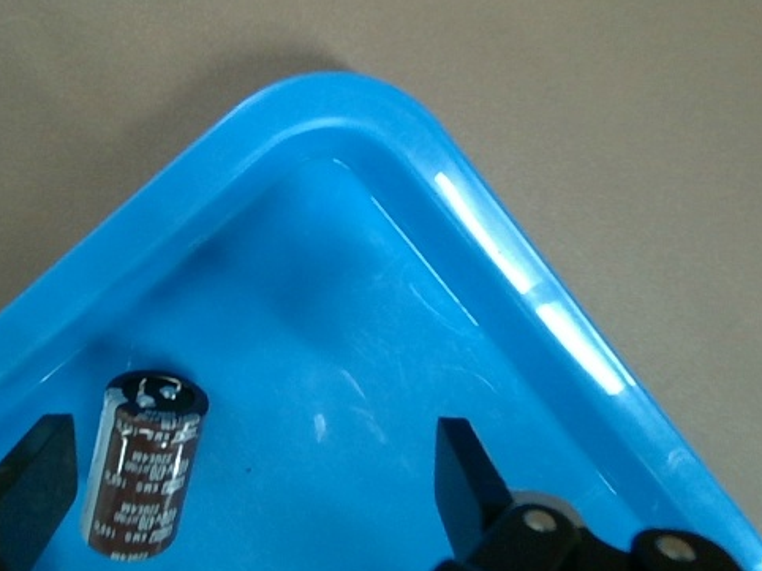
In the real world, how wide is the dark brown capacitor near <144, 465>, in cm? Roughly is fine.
3 centimetres

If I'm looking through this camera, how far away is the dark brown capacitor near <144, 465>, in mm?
168 millimetres

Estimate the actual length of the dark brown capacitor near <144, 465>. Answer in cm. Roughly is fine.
5 centimetres

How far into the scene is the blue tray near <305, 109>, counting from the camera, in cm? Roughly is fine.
15 centimetres

